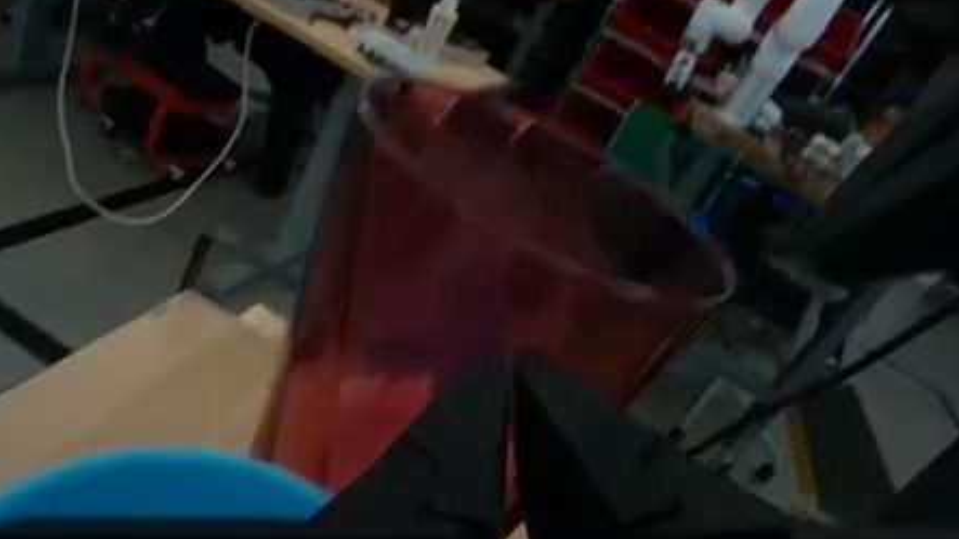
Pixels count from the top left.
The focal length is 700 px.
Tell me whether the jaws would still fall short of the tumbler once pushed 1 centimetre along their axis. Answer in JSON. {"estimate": true}
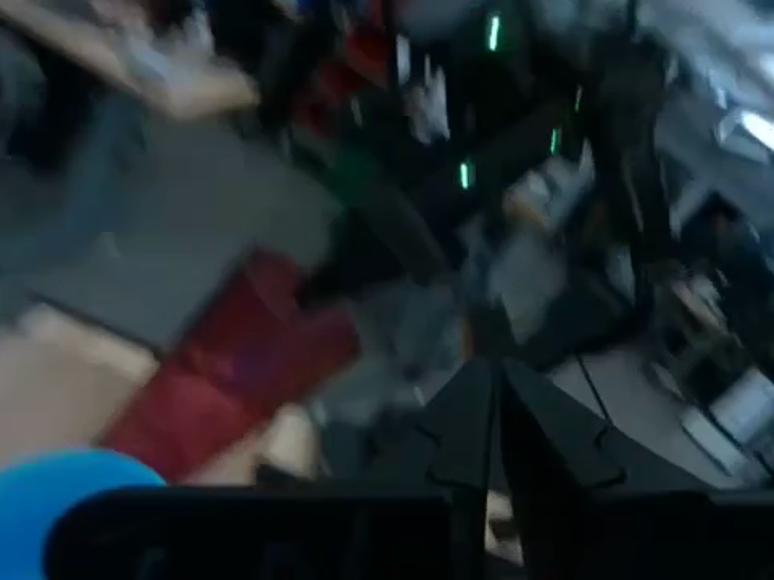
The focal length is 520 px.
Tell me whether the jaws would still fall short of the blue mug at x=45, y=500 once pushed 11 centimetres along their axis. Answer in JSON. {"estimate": false}
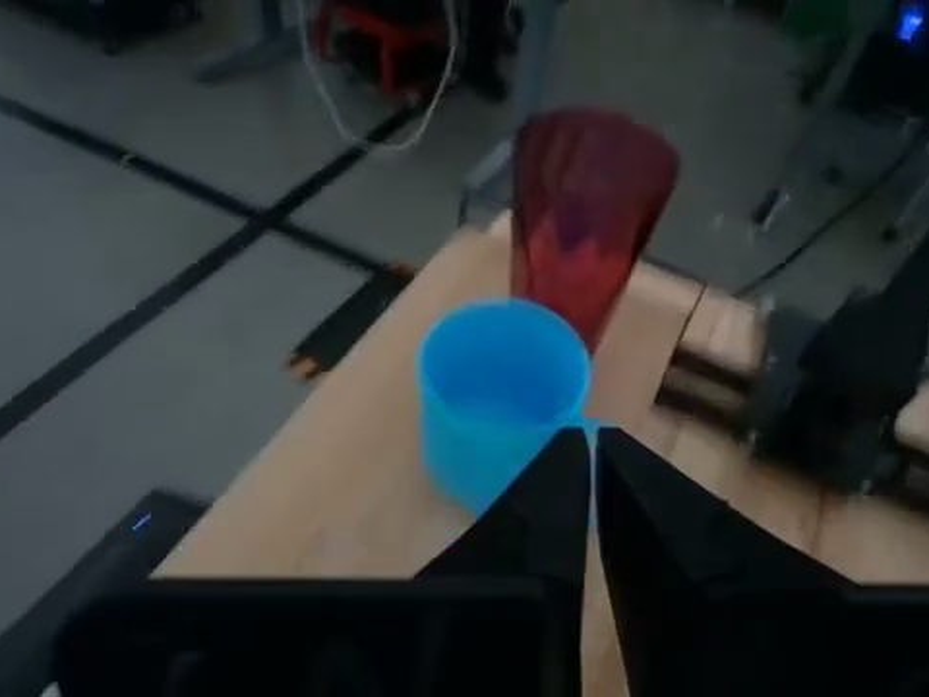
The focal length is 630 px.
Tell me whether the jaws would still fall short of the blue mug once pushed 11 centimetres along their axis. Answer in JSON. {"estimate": true}
